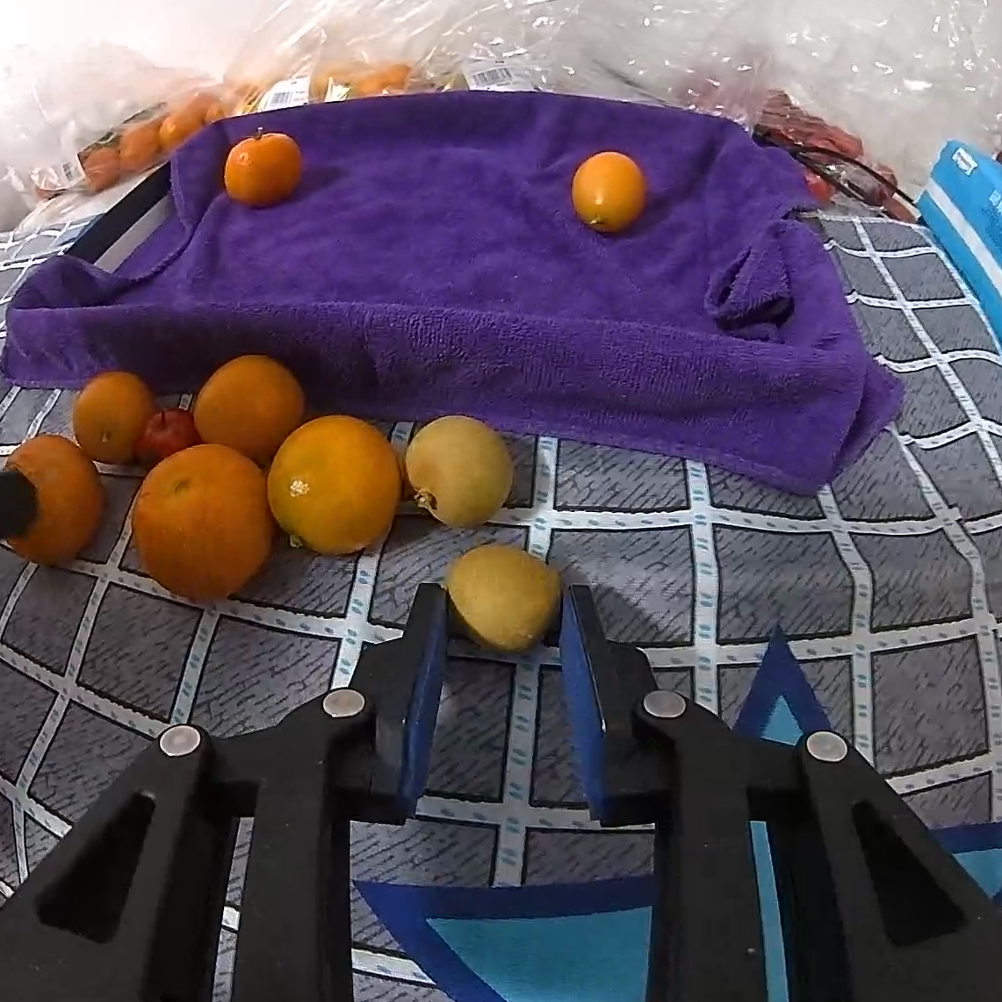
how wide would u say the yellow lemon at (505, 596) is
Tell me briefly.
Something like 1.0 inches.
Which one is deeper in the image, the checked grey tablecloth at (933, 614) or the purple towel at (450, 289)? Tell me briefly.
My answer is the purple towel.
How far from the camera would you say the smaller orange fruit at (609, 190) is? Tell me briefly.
The smaller orange fruit at (609, 190) sits about 7.6 inches away.
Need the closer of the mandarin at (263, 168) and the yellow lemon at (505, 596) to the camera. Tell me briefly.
The yellow lemon.
